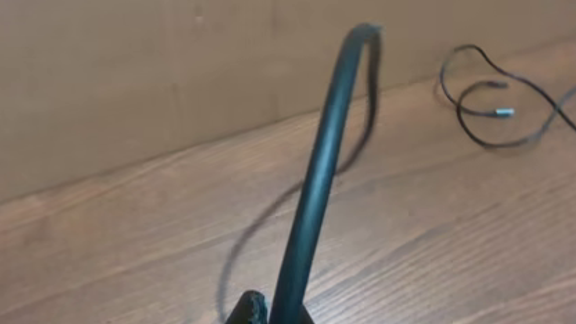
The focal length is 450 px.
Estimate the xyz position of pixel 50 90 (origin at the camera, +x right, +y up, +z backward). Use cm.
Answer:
(-28.7, 8.6, -53.3)

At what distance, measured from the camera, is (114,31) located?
50.8 centimetres

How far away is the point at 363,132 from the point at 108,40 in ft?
1.306

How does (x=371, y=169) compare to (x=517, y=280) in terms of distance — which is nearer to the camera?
(x=517, y=280)

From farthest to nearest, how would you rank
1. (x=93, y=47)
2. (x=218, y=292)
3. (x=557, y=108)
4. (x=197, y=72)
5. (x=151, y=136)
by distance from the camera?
(x=557, y=108) > (x=151, y=136) > (x=197, y=72) > (x=218, y=292) > (x=93, y=47)

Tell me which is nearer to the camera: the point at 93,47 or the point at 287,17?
the point at 93,47

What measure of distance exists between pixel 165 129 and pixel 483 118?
50.9cm

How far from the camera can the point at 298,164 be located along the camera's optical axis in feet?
2.239

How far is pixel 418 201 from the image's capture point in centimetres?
64.7

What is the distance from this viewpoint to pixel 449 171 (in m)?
0.679

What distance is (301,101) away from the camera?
2.369 ft

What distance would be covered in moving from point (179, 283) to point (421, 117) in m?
0.458

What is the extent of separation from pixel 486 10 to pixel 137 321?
0.688 meters

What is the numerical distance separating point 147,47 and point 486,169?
512 mm

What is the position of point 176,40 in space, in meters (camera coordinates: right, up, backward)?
(-0.137, 0.149, -0.549)

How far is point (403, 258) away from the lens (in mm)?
595

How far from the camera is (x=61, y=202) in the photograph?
2.087 ft

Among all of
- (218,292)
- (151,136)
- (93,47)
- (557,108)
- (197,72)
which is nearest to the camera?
(93,47)

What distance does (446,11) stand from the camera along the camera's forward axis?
68.9 cm

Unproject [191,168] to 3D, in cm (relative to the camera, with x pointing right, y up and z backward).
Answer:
(-14.5, -0.9, -67.6)

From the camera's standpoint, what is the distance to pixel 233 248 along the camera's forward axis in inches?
23.59

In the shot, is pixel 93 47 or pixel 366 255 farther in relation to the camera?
pixel 366 255

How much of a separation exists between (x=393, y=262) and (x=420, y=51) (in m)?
0.354
